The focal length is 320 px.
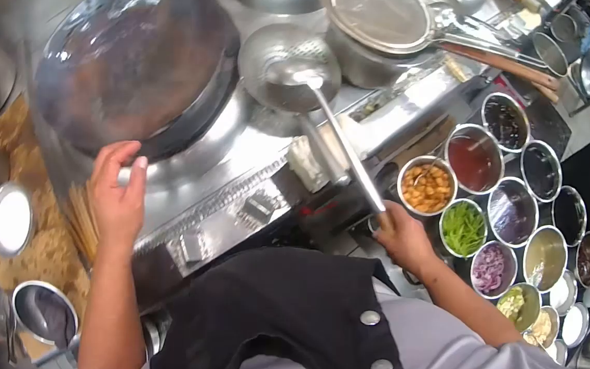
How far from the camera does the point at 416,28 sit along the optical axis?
0.650 meters

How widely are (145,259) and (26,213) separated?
0.294m

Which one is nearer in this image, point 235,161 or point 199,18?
point 199,18

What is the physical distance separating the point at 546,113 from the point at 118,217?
2.419m

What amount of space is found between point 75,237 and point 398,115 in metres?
0.768

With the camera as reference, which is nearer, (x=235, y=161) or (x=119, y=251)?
(x=119, y=251)

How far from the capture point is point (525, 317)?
555 mm

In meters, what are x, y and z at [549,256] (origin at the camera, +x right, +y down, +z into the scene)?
(0.639, 0.212, 0.612)

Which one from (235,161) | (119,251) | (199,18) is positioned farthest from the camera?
(235,161)

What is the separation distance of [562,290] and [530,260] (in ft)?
0.676

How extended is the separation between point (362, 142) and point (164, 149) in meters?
0.402

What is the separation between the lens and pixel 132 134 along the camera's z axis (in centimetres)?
52.6

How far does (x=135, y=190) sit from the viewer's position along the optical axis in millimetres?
352

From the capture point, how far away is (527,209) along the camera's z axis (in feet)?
1.984

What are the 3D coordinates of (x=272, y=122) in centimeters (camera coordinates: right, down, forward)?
(-5.4, -14.6, 74.8)

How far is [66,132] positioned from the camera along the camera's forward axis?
1.679 feet

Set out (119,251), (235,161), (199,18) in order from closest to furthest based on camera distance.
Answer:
(119,251) → (199,18) → (235,161)

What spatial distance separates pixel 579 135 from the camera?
1.734m

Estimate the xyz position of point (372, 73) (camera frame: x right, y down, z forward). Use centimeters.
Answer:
(21.0, -29.6, 81.1)

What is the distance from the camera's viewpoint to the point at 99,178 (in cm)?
32.7

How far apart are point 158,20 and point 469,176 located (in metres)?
0.822

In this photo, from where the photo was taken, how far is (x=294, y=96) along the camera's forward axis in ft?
2.402
